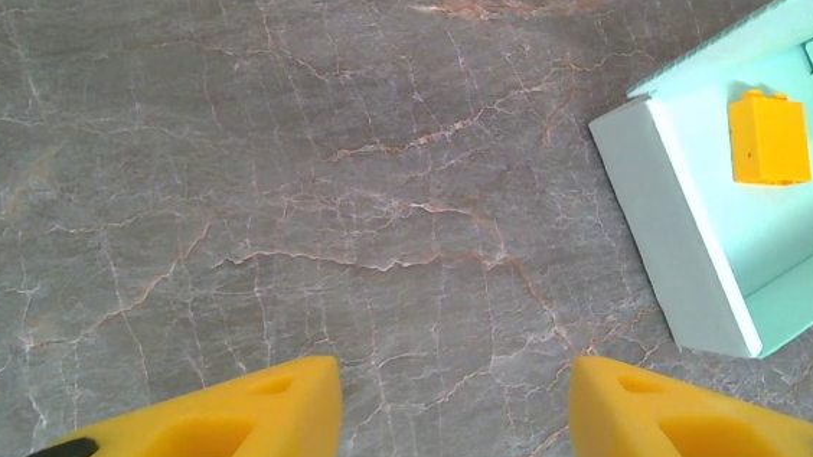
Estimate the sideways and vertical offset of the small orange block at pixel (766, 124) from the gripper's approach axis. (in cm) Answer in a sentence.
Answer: You'd move 14 cm to the right and 2 cm down.
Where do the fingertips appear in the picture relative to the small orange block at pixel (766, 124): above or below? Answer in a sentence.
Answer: The fingertips appear below the small orange block at pixel (766, 124) in the picture.
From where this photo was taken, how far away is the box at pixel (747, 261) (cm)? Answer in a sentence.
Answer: I'd say 26 cm.
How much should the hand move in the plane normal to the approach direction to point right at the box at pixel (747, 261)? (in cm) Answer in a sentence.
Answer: In the gripper's own frame, pointing the fingers straight at the box at pixel (747, 261) calls for a shift of 14 cm to the right and 8 cm down.
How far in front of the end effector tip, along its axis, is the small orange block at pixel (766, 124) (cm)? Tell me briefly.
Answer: Looks like 18 cm.
